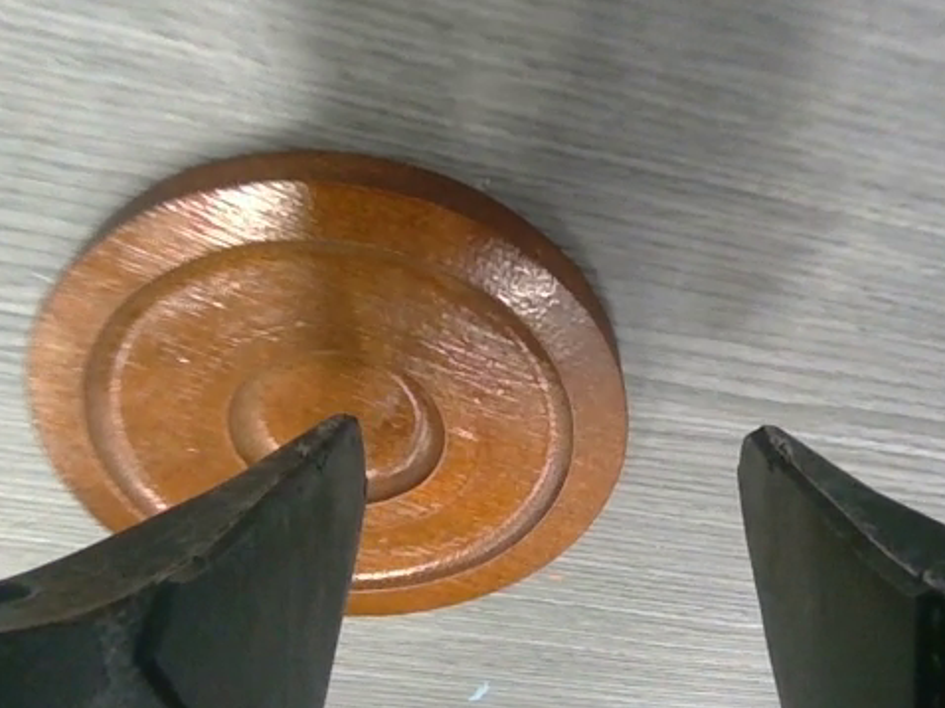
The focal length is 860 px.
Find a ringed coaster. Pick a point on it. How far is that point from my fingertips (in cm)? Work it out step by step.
Where the fingertips would meet: at (549, 439), depth: about 14.9 cm
Ringed coaster: at (313, 285), depth: about 14.2 cm
Ahead = object depth - fingertip depth = 14.2 - 14.9 = -0.7 cm
Right of the fingertips: about -3.9 cm
Down from the fingertips: about -2.6 cm
Total distance = sqrt(ahead^2 + right^2 + down^2) = sqrt((-0.7)^2 + (-3.9)^2 + (-2.6)^2) = 4.7 cm
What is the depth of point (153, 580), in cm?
7.9
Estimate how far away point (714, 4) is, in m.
0.126
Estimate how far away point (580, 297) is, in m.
0.150
